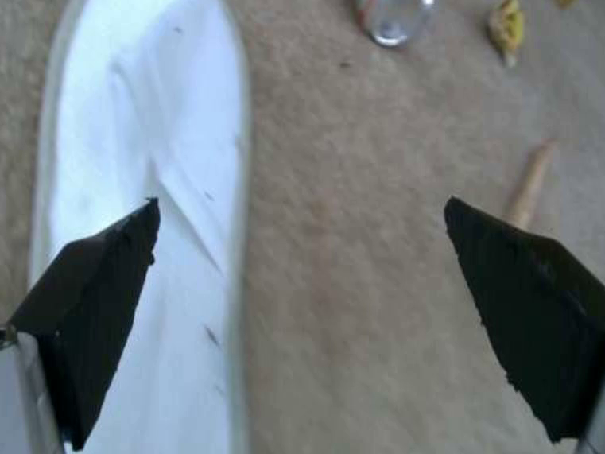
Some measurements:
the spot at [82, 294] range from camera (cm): 7.9
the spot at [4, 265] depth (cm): 14.5
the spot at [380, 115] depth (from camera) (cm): 32.5
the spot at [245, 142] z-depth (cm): 23.0
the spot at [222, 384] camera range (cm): 17.1
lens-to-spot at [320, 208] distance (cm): 25.1
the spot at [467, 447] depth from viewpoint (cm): 24.9
